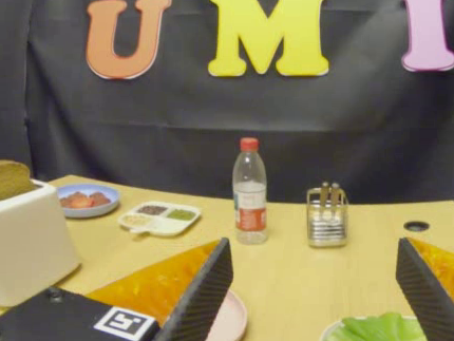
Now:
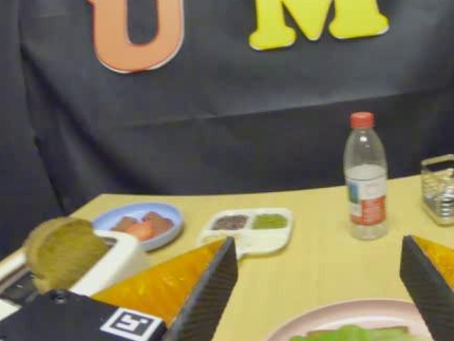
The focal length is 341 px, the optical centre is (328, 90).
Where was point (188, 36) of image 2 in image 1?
[160, 55]
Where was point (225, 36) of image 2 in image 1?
[189, 60]
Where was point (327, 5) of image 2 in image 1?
[277, 44]
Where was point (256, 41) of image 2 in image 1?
[213, 68]
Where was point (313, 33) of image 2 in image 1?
[261, 67]
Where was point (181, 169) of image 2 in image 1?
[136, 167]
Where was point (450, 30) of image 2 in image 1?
[387, 77]
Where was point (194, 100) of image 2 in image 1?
[156, 111]
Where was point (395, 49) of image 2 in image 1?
[332, 90]
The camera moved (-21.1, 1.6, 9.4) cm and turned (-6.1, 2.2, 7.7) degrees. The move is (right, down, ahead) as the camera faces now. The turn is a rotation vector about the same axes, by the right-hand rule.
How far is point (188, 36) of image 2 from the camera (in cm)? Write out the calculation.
Match in image 1: (160, 55)
Lens distortion: too large to triangulate
Estimated depth ≈ 84.5 cm
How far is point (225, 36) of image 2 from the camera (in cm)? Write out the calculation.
Match in image 1: (189, 60)
Lens distortion: too large to triangulate
Estimated depth ≈ 85.5 cm
